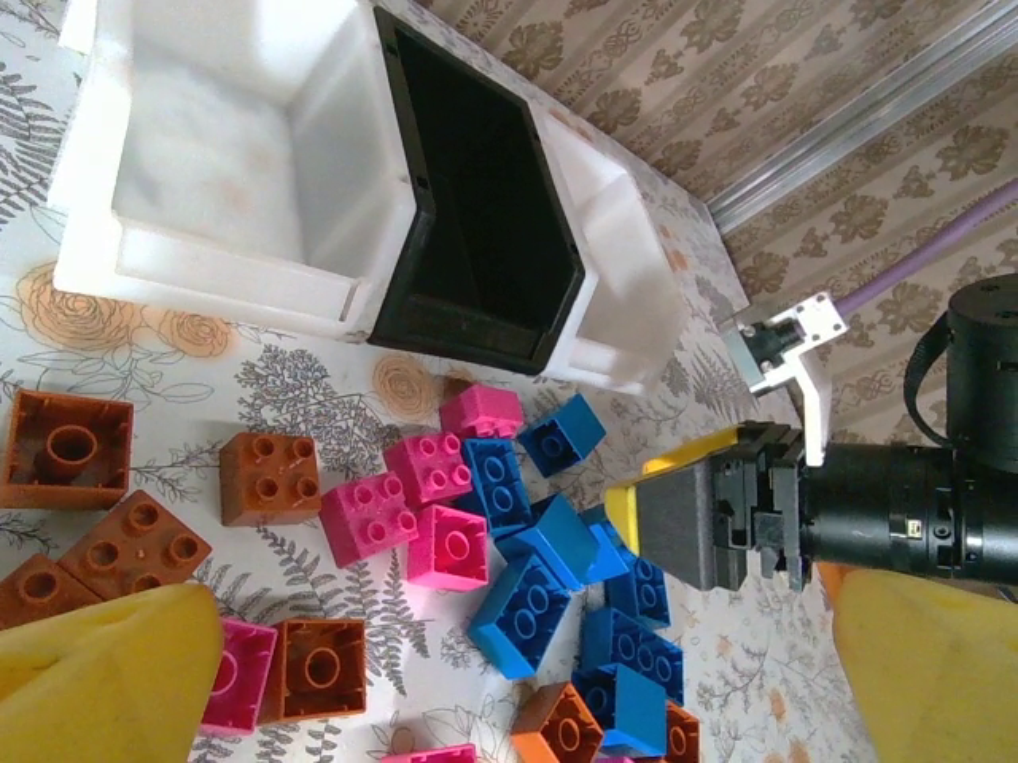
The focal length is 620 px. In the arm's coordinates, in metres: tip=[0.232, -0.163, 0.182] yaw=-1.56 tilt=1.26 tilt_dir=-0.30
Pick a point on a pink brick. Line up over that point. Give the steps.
Pink brick: at (447, 557)
Going straight down, the gripper lands at: (153, 747)
Gap right in the image ≈ 0.091 m
Gap up in the image ≈ 0.080 m
Image right, in the arm's axes = (cos(yaw), sin(yaw)) = (cos(-1.56), sin(-1.56)) = (0.011, -1.000)
Image up, in the arm's axes = (-sin(yaw), cos(yaw)) = (1.000, 0.011)
Move = gap right · image right + gap up · image up = 0.091 · (0.011, -1.000) + 0.080 · (1.000, 0.011) = (0.081, -0.090) m
Target = tip + move = (0.232, -0.163) + (0.081, -0.090) = (0.313, -0.253) m
Length of the move = √(0.081² + (-0.090)²) = 0.121 m
Already lined up (within 0.02 m)? 0.121 ≥ 0.02, so no
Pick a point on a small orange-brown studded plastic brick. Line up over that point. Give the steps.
Small orange-brown studded plastic brick: at (266, 469)
Going straight down, the gripper lands at: (153, 747)
Gap right in the image ≈ 0.003 m
Gap up in the image ≈ 0.090 m
Image right, in the arm's axes = (cos(yaw), sin(yaw)) = (cos(-1.56), sin(-1.56)) = (0.011, -1.000)
Image up, in the arm's axes = (-sin(yaw), cos(yaw)) = (1.000, 0.011)
Move = gap right · image right + gap up · image up = 0.003 · (0.011, -1.000) + 0.090 · (1.000, 0.011) = (0.090, -0.002) m
Target = tip + move = (0.232, -0.163) + (0.090, -0.002) = (0.322, -0.165) m
Length of the move = √(0.090² + (-0.002)²) = 0.090 m
Already lined up (within 0.02 m)? 0.090 ≥ 0.02, so no
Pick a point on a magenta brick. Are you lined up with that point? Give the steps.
Magenta brick: at (369, 520)
Going straight down, the gripper lands at: (153, 747)
Gap right in the image ≈ 0.050 m
Gap up in the image ≈ 0.084 m
Image right, in the arm's axes = (cos(yaw), sin(yaw)) = (cos(-1.56), sin(-1.56)) = (0.011, -1.000)
Image up, in the arm's axes = (-sin(yaw), cos(yaw)) = (1.000, 0.011)
Move = gap right · image right + gap up · image up = 0.050 · (0.011, -1.000) + 0.084 · (1.000, 0.011) = (0.085, -0.049) m
Target = tip + move = (0.232, -0.163) + (0.085, -0.049) = (0.317, -0.212) m
Length of the move = √(0.085² + (-0.049)²) = 0.098 m
Lined up (within 0.02 m)? 0.098 ≥ 0.02, so no
